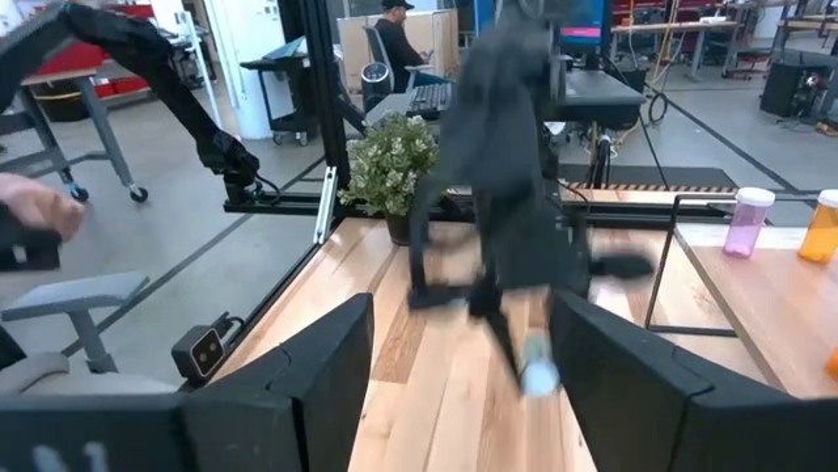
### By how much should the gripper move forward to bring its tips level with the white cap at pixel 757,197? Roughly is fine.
The remaining forward travel before the fingers are even with the white cap at pixel 757,197 is 0.26 m.

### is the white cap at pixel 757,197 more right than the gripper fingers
yes

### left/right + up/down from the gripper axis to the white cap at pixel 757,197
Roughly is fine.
The in-plane displacement from the gripper axis to the white cap at pixel 757,197 amounts to 0.28 m right and 0.04 m down.

